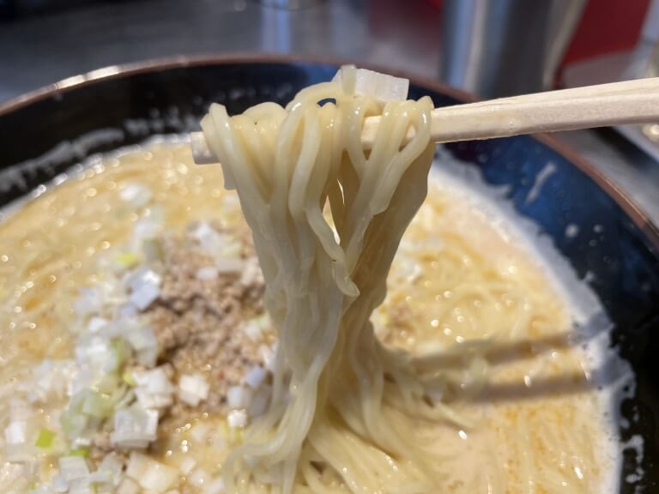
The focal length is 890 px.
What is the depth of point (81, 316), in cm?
21.9
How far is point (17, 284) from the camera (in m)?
0.23
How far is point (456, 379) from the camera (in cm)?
21.2
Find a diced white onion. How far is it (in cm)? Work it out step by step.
Location: (375, 84)
Edges: (336, 73), (407, 93)
Span in the image = √((407 − 336)² + (93 − 73)²) = 74 px
Physical span ≈ 1.4 cm
Depth = focal length × physical span / span in the image = 890 × 1.4 / 74 = 16.8 cm
